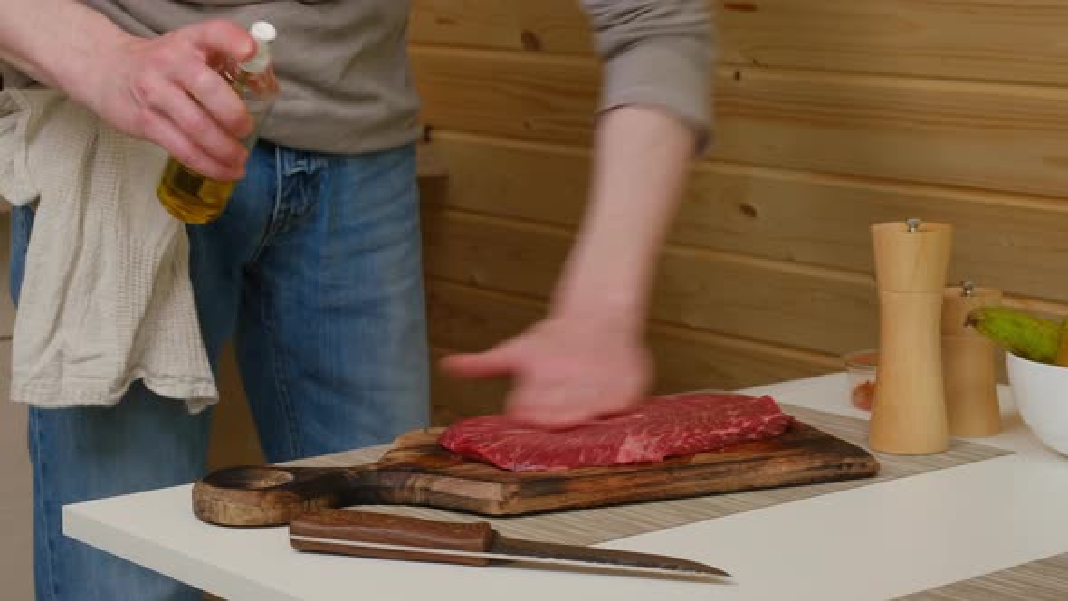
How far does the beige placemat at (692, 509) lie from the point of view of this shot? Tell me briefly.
1.74 m or so.
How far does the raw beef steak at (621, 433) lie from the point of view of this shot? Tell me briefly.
1.78 m or so.
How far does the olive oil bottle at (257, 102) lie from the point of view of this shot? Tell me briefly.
1.83 m or so.
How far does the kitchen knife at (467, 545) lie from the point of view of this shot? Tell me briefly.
1.61 m or so.
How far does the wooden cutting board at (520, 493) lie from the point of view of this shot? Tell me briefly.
1.71 m or so.
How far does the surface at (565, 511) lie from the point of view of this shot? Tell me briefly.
1.72 m or so.
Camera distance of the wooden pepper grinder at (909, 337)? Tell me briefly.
1.91 m from the camera.
